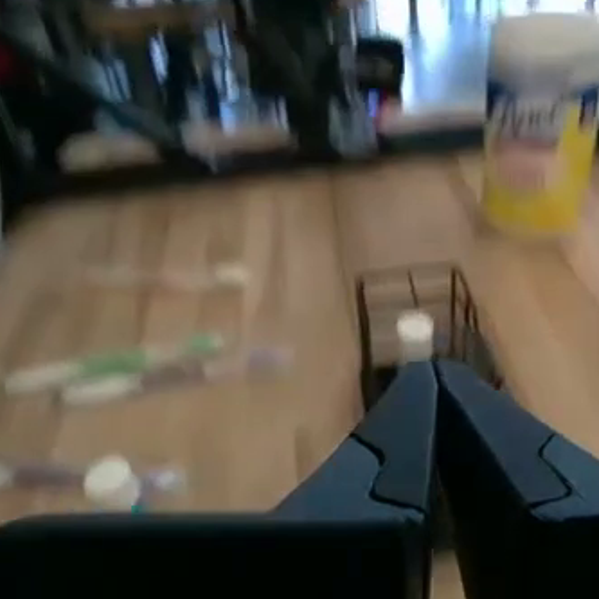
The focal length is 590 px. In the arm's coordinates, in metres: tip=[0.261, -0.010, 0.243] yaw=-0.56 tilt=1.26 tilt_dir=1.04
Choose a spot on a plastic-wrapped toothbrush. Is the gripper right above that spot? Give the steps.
Plastic-wrapped toothbrush: pixel (135, 360)
Spot straight below the gripper: below the image
Error right in the image: about -0.243 m
Error up in the image: about 0.273 m
Image right, in the arm's axes = (cos(yaw), sin(yaw)) = (cos(-0.56), sin(-0.56)) = (0.847, -0.531)
Image up, in the arm's axes = (-sin(yaw), cos(yaw)) = (0.531, 0.847)
Move = error right * image right + error up * image up = -0.243 * (0.847, -0.531) + 0.273 * (0.531, 0.847) = (-0.061, 0.360) m
Goal = tip + move = (0.261, -0.010) + (-0.061, 0.360) = (0.200, 0.350) m
Length of the move = sqrt((-0.061)^2 + 0.360^2) = 0.365 m
Lined up (within 0.02 m)? 0.365 >= 0.02, so no
